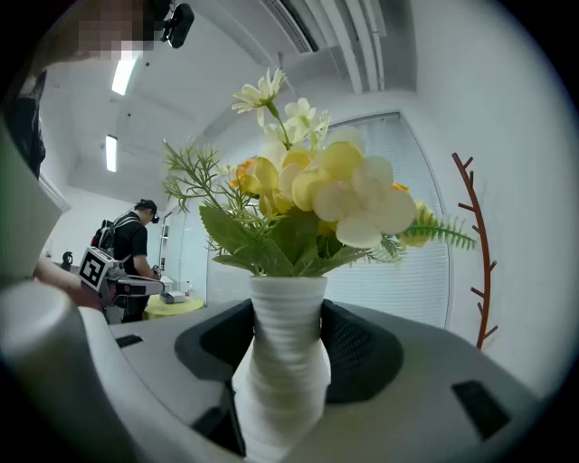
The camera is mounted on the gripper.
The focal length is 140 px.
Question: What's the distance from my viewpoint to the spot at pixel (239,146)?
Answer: Around 56.6 inches.

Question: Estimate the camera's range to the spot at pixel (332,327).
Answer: Around 2.8 inches.

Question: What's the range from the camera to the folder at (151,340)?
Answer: I can't tell, because I don't see any folder.

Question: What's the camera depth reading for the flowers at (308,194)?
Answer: Around 2.8 inches.

